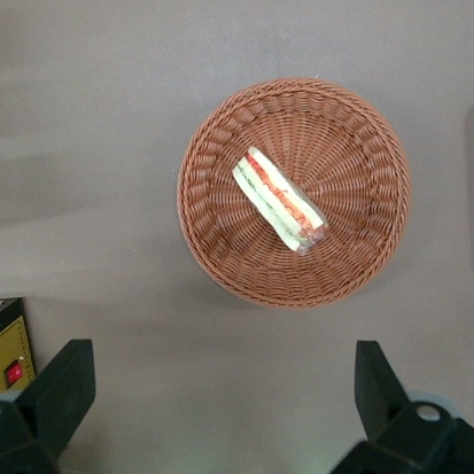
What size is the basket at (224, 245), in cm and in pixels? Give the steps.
Actual size ≈ 29.0 cm
Edge pixels: (177, 193), (410, 193)
Size in pixels = 410 - 177 = 233 px
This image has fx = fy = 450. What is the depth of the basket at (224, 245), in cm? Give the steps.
Distance from the camera = focal length * actual size / size in pixels = 450 * 29.0 / 233 = 56.0 cm
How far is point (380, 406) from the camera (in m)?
0.115
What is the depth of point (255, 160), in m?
0.550
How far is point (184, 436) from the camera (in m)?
0.669
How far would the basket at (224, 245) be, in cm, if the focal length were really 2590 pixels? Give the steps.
Distance from the camera = focal length * actual size / size in pixels = 2590 * 29.0 / 233 = 322.4 cm
